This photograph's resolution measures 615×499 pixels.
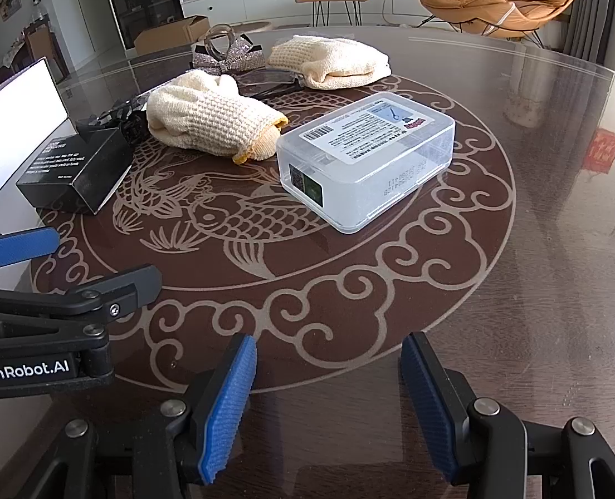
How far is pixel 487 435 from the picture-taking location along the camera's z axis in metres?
0.06

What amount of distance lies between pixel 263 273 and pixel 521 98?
296 mm

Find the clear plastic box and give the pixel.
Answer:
(367, 156)

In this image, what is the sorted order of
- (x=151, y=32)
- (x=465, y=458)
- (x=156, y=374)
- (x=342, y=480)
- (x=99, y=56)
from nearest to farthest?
(x=465, y=458), (x=342, y=480), (x=156, y=374), (x=151, y=32), (x=99, y=56)

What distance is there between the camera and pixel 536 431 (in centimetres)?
6.5

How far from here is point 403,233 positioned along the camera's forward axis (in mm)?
168

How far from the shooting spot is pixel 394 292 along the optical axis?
0.483 feet

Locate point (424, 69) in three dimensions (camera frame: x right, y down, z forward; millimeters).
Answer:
(121, -193, 315)

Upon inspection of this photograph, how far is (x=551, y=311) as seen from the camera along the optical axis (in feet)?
0.42

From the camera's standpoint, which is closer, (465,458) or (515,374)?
(465,458)

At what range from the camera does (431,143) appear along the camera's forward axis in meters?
0.17

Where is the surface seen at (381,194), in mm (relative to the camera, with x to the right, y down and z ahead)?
(36, -27, 167)

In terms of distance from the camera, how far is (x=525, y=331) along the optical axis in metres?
0.12

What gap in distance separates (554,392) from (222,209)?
0.19 m

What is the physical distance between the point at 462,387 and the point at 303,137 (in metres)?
0.14

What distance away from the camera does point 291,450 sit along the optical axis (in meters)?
0.11

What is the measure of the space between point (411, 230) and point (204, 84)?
6.90 inches

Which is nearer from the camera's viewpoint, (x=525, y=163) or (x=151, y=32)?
(x=525, y=163)
